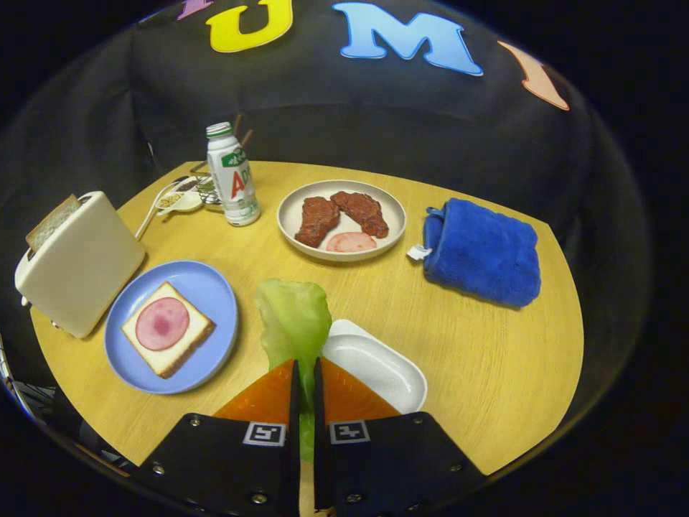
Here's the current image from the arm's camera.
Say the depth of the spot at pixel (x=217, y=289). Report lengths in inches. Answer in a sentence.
The range from the camera to the spot at pixel (x=217, y=289) is 11.0 inches.

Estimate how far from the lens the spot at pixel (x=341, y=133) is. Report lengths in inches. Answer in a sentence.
Seen from the camera, the spot at pixel (x=341, y=133) lies at a depth of 22.0 inches.

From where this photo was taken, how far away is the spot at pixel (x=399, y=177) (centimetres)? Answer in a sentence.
In camera coordinates, the spot at pixel (x=399, y=177) has a depth of 60.6 centimetres.

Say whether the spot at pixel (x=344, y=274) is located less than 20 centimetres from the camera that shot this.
nope

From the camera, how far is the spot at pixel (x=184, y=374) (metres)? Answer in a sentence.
Seen from the camera, the spot at pixel (x=184, y=374) lies at a depth of 0.193 metres.

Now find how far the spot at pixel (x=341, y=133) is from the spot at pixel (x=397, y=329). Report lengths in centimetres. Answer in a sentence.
The distance of the spot at pixel (x=397, y=329) from the spot at pixel (x=341, y=133) is about 57.9 centimetres.

